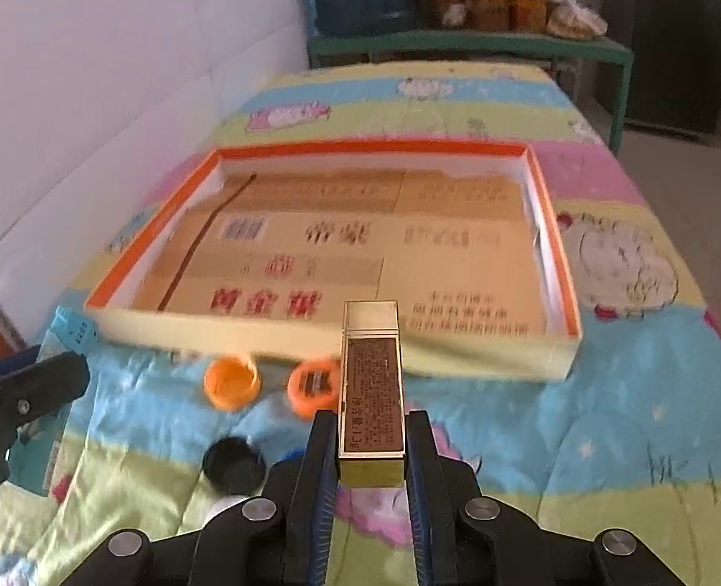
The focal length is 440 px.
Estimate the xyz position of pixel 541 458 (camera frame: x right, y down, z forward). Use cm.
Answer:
(8.5, 7.8, 18.6)

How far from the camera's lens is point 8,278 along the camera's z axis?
0.893 feet

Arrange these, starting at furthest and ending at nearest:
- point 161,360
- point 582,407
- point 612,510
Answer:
point 161,360, point 582,407, point 612,510

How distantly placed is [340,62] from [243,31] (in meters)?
0.466

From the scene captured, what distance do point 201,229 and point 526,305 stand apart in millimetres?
257

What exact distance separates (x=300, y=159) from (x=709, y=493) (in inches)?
16.25

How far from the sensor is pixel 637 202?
1.114 ft

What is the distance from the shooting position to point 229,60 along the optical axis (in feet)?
2.012

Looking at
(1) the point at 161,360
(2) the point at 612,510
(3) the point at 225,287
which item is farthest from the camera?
(3) the point at 225,287

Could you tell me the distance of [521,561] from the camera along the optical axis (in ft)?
0.188

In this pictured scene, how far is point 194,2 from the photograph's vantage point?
0.488 metres

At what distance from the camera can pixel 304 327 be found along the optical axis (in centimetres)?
22.1

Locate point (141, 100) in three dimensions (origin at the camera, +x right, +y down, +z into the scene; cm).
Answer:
(-24.8, -21.8, 42.2)

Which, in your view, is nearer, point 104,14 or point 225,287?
point 225,287

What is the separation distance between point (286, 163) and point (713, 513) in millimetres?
432

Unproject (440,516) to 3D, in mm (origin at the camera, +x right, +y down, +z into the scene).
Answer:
(15, 41, 74)

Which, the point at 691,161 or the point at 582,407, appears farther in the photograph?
the point at 691,161

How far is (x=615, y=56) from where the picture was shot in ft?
2.760

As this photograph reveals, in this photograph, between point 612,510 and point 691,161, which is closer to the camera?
point 612,510

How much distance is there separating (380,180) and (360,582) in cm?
31.7

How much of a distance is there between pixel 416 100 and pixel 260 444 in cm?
50.3

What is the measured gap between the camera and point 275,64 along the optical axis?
79.1 cm

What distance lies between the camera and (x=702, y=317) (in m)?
0.233
